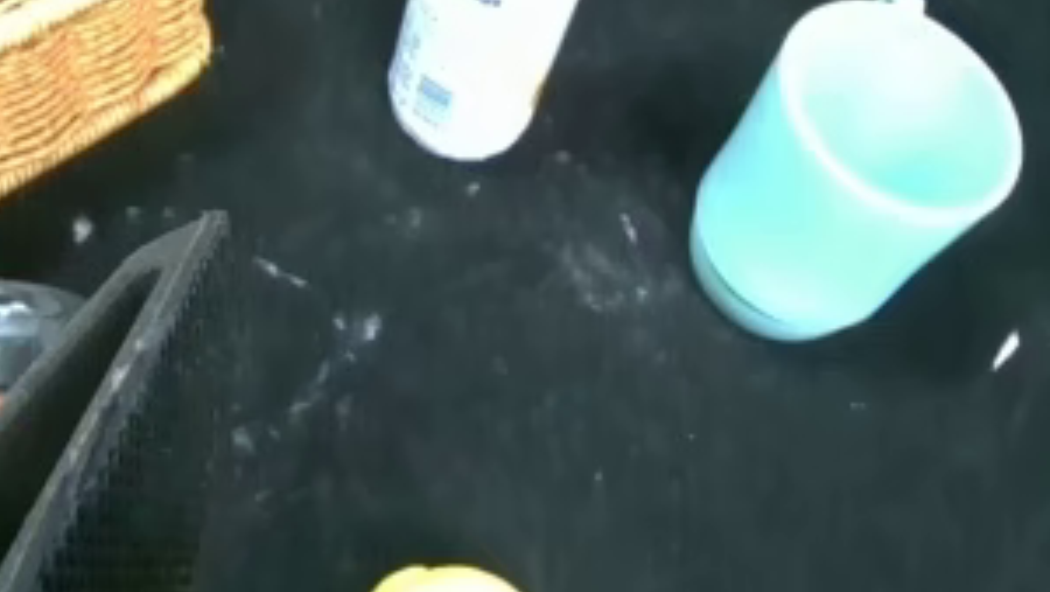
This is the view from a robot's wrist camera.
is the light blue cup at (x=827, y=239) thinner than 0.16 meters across Yes
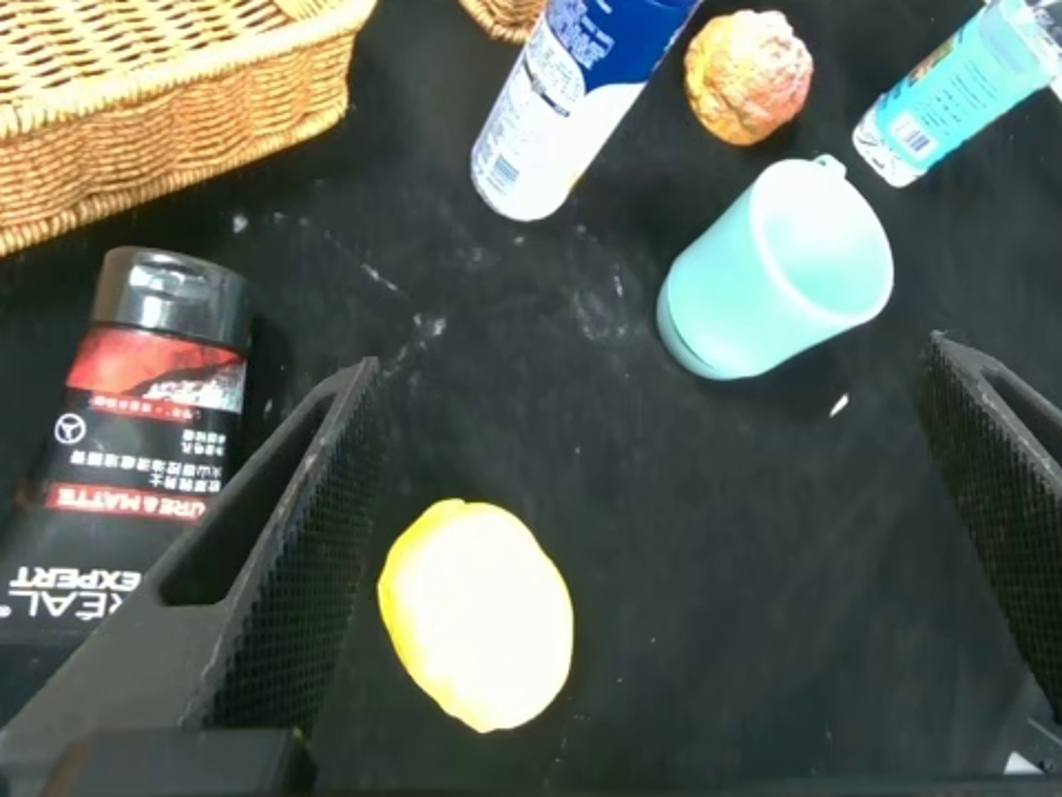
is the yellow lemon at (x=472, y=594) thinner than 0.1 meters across Yes
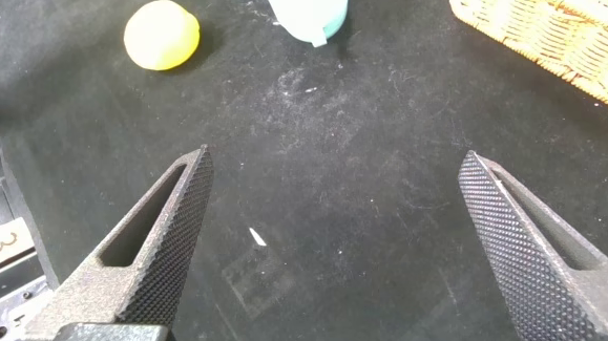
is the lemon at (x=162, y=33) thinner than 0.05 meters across No
